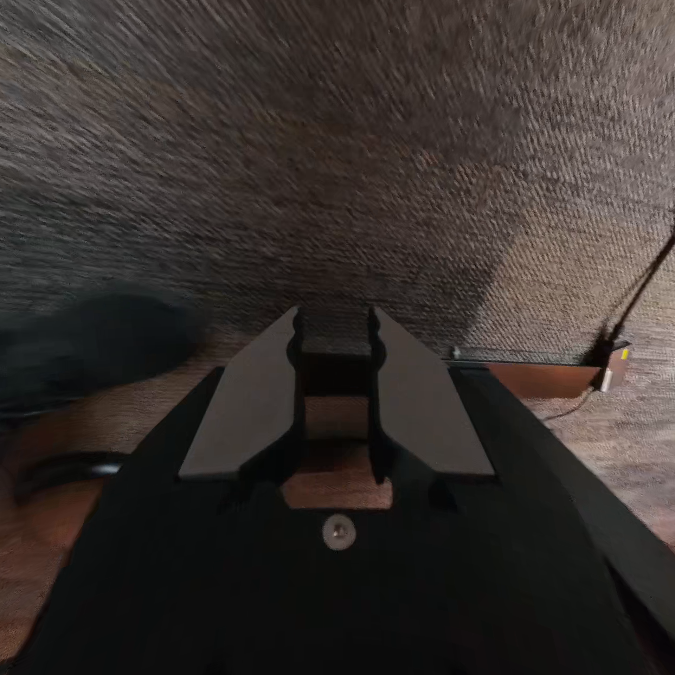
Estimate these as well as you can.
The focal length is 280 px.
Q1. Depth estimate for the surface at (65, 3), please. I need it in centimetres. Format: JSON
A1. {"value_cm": 22.0}

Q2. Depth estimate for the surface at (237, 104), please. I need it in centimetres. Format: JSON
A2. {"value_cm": 26.8}

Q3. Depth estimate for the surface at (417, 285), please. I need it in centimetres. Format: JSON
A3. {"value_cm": 40.2}

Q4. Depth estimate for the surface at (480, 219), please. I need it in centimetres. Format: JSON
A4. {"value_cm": 36.8}

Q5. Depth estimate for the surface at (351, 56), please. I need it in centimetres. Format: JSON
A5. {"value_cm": 26.5}

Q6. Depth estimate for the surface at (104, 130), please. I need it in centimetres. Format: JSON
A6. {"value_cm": 26.0}

